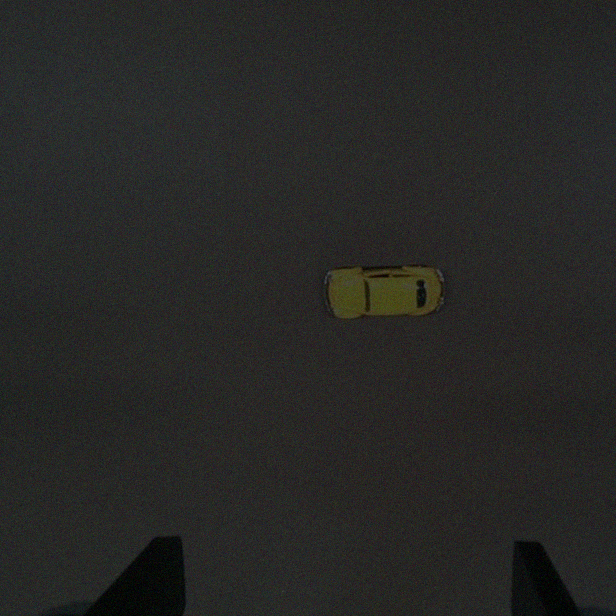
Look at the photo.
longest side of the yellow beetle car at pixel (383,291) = 11.3 cm
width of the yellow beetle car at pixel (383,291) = 4.5 cm
